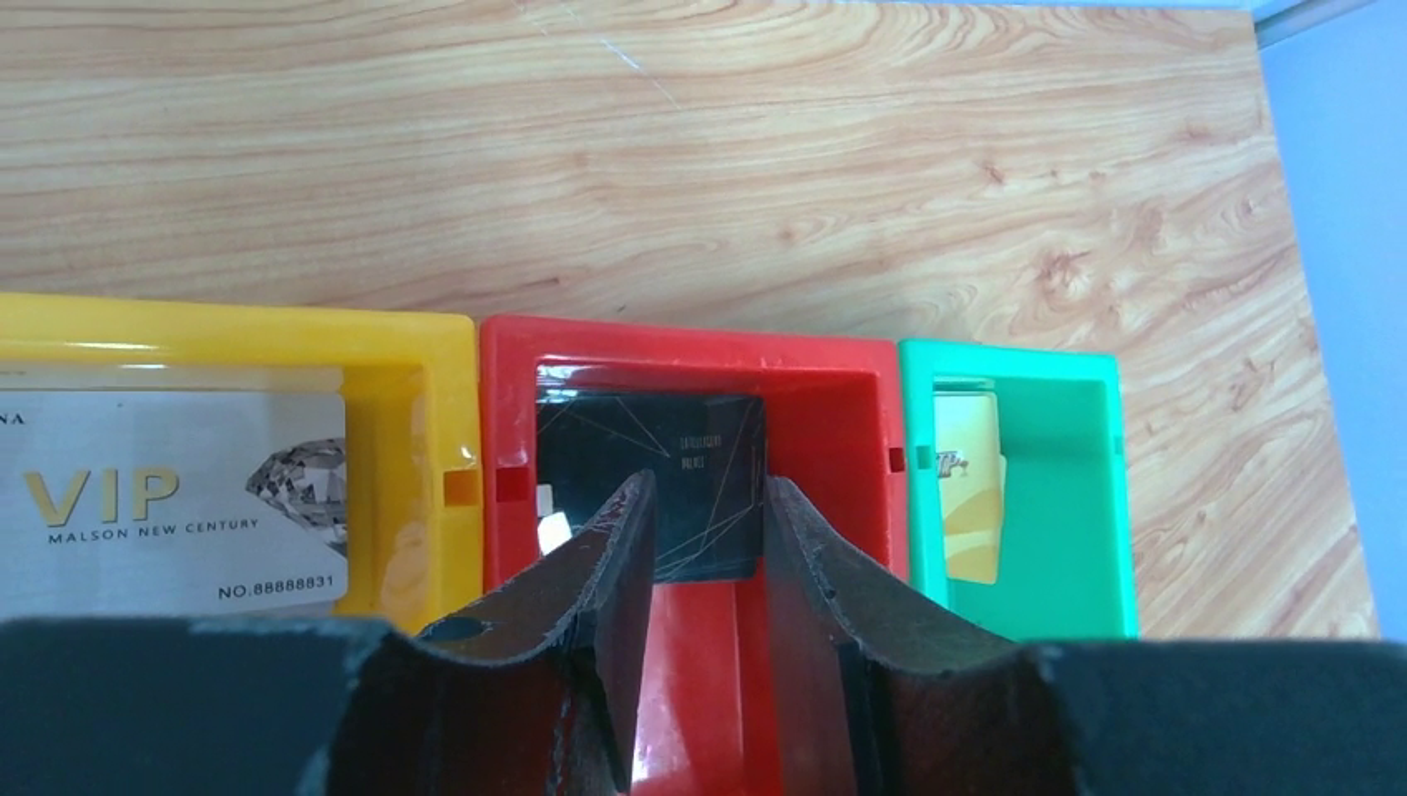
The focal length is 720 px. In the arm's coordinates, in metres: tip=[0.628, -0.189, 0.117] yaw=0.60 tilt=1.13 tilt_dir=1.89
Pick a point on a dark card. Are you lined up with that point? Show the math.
Dark card: at (613, 435)
Spot straight below the gripper: (553, 499)
Error right in the image ≈ 0.006 m
Error up in the image ≈ 0.018 m
Image right, in the arm's axes = (cos(yaw), sin(yaw)) = (cos(0.60), sin(0.60)) = (0.825, 0.565)
Image up, in the arm's axes = (-sin(yaw), cos(yaw)) = (-0.565, 0.825)
Move = error right · image right + error up · image up = 0.006 · (0.825, 0.565) + 0.018 · (-0.565, 0.825) = (-0.005, 0.018) m
Goal = tip + move = (0.628, -0.189) + (-0.005, 0.018) = (0.623, -0.171) m
Length of the move = √((-0.005)² + 0.018²) = 0.019 m
Lined up (within 0.02 m)? 0.019 < 0.02, so yes
